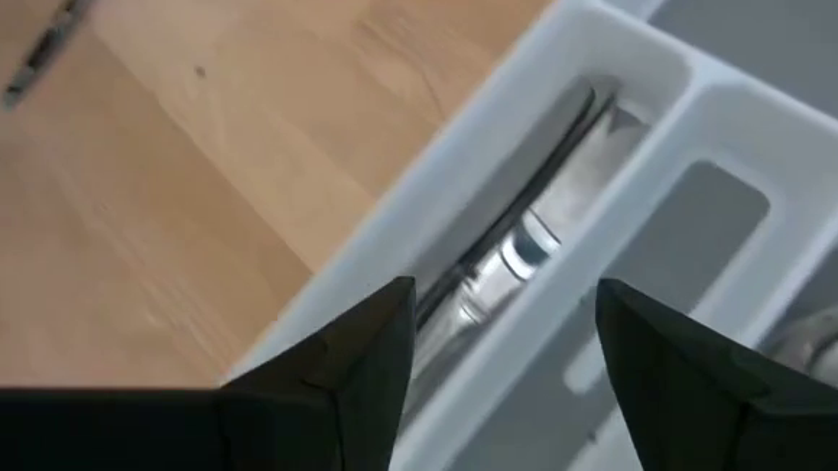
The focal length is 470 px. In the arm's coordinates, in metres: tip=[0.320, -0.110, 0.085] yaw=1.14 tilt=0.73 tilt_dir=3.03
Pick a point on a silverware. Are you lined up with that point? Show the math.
Silverware: at (72, 9)
Where the gripper would land if lowered straight down: (542, 322)
Offset right in the image ~ -0.324 m
Offset up in the image ~ 0.225 m
Image right, in the arm's axes = (cos(yaw), sin(yaw)) = (cos(1.14), sin(1.14)) = (0.418, 0.909)
Image up, in the arm's axes = (-sin(yaw), cos(yaw)) = (-0.909, 0.418)
Move = offset right * image right + offset up * image up = -0.324 * (0.418, 0.909) + 0.225 * (-0.909, 0.418) = (-0.340, -0.200) m
Target = tip + move = (0.320, -0.110) + (-0.340, -0.200) = (-0.020, -0.310) m
Distance to move = sqrt((-0.340)**2 + (-0.200)**2) = 0.394 m
Lined up (within 0.02 m)? 0.394 >= 0.02, so no
